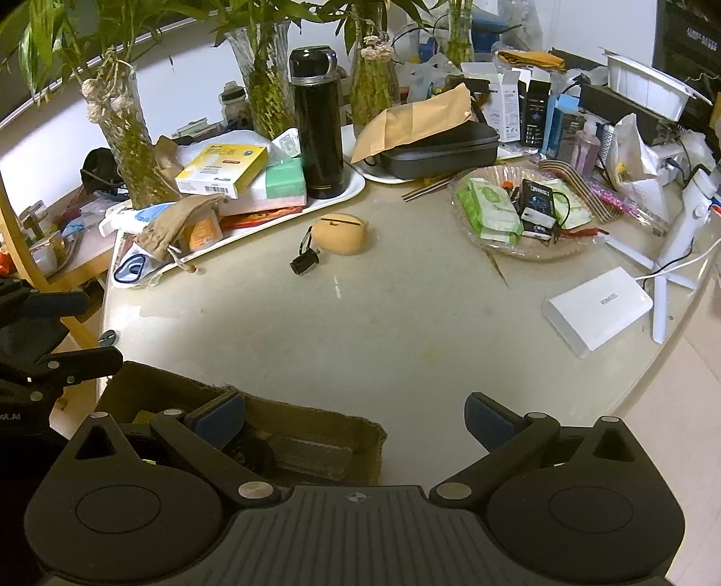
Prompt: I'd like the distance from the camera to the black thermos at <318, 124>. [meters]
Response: Roughly 0.421 m.

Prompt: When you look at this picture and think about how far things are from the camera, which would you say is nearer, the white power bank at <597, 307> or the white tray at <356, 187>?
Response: The white power bank is in front.

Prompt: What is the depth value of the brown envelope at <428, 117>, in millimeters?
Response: Close to 440 mm.

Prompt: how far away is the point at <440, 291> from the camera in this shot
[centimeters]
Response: Close to 37.5 cm.

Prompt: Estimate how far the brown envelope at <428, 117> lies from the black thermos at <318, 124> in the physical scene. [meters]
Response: Somewhere around 0.166 m.

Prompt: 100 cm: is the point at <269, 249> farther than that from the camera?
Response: nope

